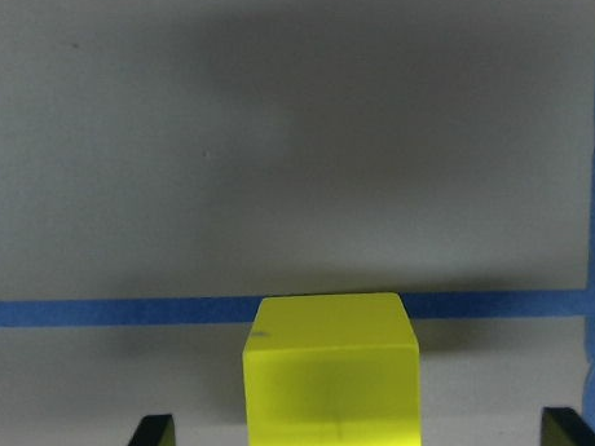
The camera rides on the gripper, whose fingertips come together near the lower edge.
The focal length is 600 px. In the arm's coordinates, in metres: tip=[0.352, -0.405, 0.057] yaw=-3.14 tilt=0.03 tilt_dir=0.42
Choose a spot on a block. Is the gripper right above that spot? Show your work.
Block: at (331, 362)
Spot straight below the gripper: (352, 411)
Gap right in the image ≈ -0.006 m
Gap up in the image ≈ 0.014 m
Image right, in the arm's axes = (cos(yaw), sin(yaw)) = (cos(-3.14), sin(-3.14)) = (-1.000, -0.002)
Image up, in the arm's axes = (-sin(yaw), cos(yaw)) = (0.002, -1.000)
Move = gap right × image right + gap up × image up = -0.006 × (-1.000, -0.002) + 0.014 × (0.002, -1.000) = (0.006, -0.014) m
Goal = tip + move = (0.352, -0.405) + (0.006, -0.014) = (0.358, -0.419) m
Length of the move = √(0.006² + (-0.014)²) = 0.015 m
Lined up (within 0.02 m)? 0.015 < 0.02, so yes
